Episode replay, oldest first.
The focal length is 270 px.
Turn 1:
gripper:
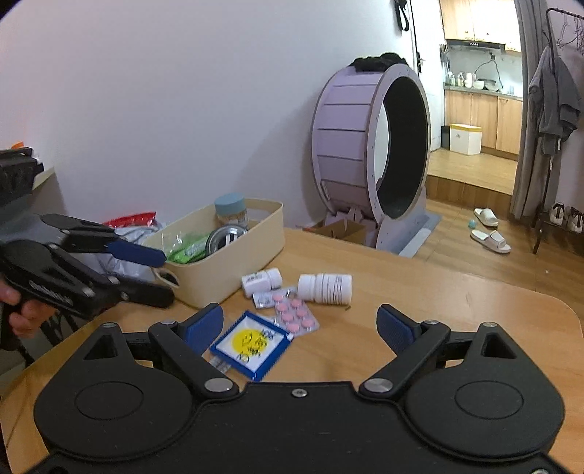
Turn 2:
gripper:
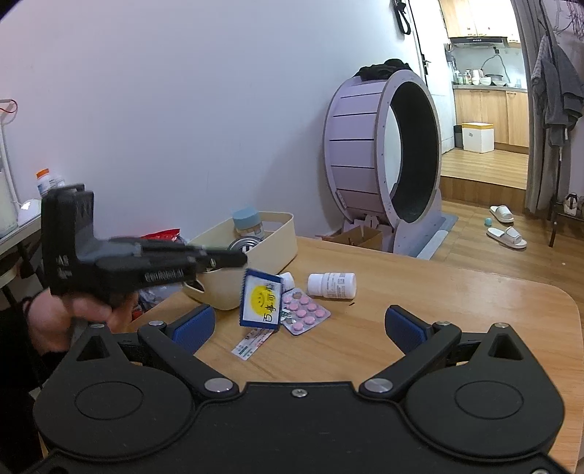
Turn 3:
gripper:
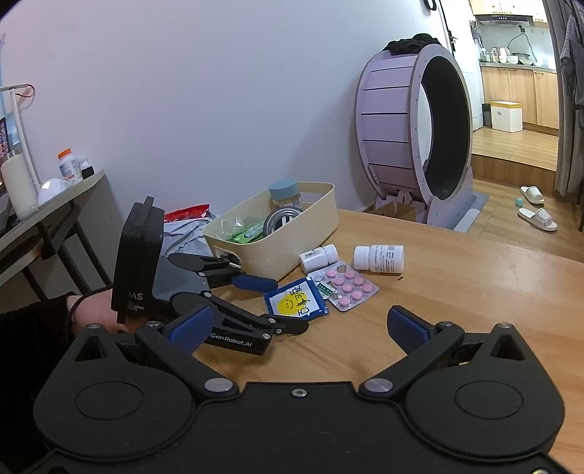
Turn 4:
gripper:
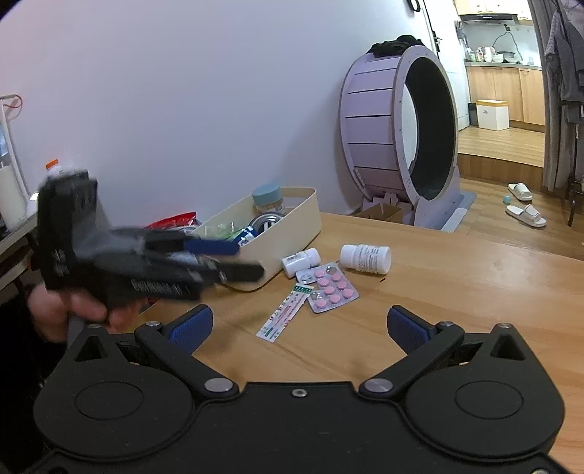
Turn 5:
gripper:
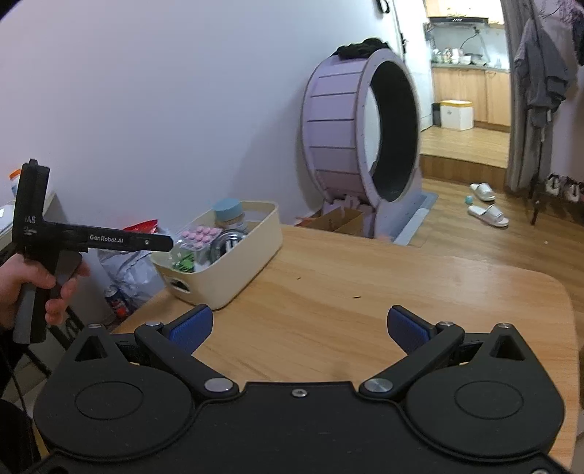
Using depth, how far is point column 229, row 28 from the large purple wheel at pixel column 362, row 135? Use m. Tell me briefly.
Roughly 0.69 meters in a straight line.
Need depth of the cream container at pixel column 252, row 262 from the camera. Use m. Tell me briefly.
Somewhere near 0.39 meters.
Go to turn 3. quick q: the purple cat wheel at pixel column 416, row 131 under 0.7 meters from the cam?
No.
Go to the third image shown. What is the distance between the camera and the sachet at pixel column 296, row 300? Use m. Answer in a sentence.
It's about 0.30 meters away.
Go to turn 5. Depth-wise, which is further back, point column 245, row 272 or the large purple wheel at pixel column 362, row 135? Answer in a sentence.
The large purple wheel at pixel column 362, row 135 is further away.
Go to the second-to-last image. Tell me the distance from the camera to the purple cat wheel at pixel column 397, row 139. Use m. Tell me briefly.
Close to 0.93 meters.
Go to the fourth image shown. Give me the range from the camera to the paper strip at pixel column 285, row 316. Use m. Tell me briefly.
Maybe 0.30 meters.
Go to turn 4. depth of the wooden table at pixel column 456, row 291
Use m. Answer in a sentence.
I'd say 0.26 meters.
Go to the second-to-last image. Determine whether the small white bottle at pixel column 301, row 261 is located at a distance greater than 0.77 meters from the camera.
No.
